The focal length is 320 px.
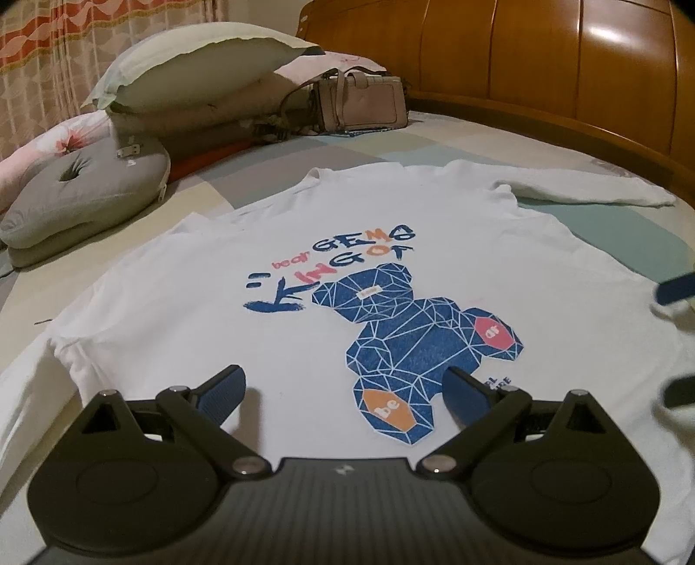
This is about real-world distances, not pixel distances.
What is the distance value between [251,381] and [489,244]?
20.7 centimetres

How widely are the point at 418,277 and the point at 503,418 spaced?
150 millimetres

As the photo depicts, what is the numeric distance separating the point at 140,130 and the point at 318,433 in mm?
651

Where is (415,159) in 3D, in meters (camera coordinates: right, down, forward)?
(0.109, -0.203, 0.456)

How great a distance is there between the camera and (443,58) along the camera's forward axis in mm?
754

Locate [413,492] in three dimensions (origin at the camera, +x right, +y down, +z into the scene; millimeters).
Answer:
(13, 38, 52)

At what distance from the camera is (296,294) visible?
0.699 feet

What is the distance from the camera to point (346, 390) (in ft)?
0.500

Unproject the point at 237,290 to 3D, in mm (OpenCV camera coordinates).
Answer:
(-76, -2, 222)

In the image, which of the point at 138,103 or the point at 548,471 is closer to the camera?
the point at 548,471

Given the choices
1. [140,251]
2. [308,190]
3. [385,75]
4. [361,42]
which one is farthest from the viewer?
[361,42]

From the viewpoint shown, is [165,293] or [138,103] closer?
[165,293]

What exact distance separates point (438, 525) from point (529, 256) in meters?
0.242

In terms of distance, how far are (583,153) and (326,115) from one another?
0.605 metres

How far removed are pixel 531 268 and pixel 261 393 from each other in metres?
0.207

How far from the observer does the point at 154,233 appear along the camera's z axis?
0.326 meters

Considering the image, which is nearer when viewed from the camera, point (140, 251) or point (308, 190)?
point (140, 251)

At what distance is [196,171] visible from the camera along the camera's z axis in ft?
1.678

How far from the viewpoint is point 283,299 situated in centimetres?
21.1

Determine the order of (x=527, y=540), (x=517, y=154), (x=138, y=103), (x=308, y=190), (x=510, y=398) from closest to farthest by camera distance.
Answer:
(x=527, y=540), (x=510, y=398), (x=308, y=190), (x=138, y=103), (x=517, y=154)

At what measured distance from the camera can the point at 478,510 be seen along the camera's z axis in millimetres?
46

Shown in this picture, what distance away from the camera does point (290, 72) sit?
65.1 centimetres

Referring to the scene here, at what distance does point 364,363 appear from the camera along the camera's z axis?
16.5 cm
